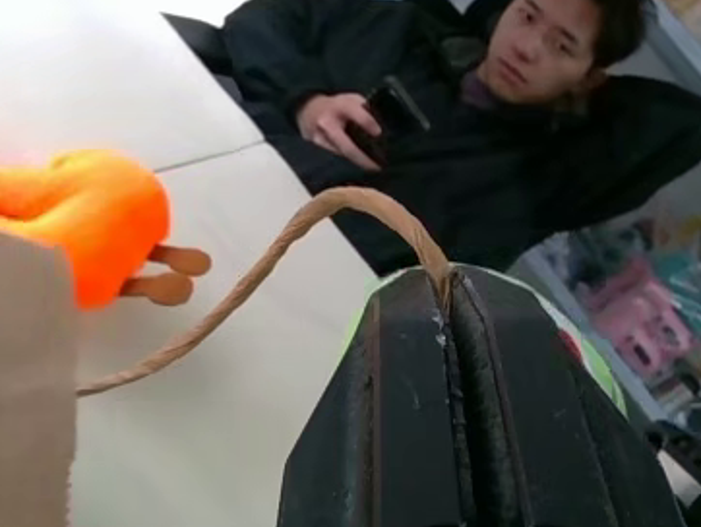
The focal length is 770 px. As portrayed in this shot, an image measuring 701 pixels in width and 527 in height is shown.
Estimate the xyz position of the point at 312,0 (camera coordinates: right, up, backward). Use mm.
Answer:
(-53, 371, -1070)

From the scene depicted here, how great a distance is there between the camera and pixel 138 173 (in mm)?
381

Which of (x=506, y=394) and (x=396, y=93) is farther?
(x=396, y=93)

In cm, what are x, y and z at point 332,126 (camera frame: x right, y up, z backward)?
(-2.3, 17.0, -94.8)

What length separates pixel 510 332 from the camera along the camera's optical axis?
76 mm

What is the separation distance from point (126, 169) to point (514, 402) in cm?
34.1

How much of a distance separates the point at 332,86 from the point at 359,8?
5.64 inches

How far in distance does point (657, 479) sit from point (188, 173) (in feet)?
1.652

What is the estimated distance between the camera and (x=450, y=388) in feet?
0.237

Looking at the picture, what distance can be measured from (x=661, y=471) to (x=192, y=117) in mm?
580

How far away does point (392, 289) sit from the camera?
0.090 meters

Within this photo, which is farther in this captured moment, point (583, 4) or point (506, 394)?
point (583, 4)

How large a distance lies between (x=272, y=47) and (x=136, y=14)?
38.2cm

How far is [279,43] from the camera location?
1022 mm

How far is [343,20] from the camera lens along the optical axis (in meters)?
1.071

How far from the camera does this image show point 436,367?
0.237ft

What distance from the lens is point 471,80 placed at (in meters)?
1.113

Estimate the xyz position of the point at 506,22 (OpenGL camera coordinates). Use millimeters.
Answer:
(230, 356, -1115)

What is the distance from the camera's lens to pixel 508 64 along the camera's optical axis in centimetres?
110.1
